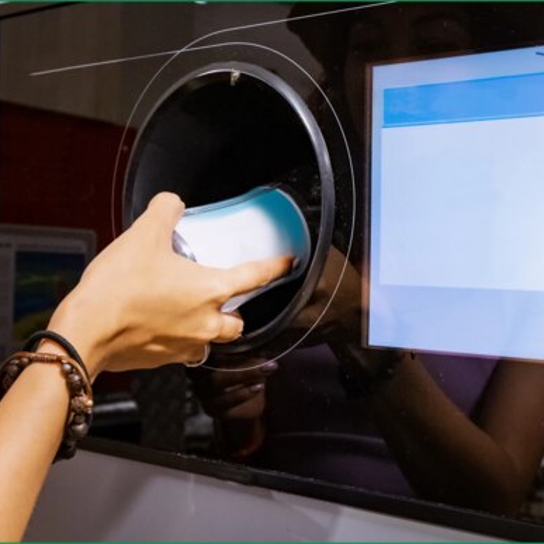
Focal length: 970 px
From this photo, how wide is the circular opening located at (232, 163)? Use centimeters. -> For the circular opening located at (232, 163), the width is 19.4 centimeters.
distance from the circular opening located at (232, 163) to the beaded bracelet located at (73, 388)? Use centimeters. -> The straight-line distance between the circular opening located at (232, 163) and the beaded bracelet located at (73, 388) is 25.7 centimeters.
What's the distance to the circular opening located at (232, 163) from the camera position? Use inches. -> The circular opening located at (232, 163) sits 30.0 inches from the camera.
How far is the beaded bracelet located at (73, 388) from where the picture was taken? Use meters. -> Measured from the camera, the beaded bracelet located at (73, 388) is 0.570 meters away.
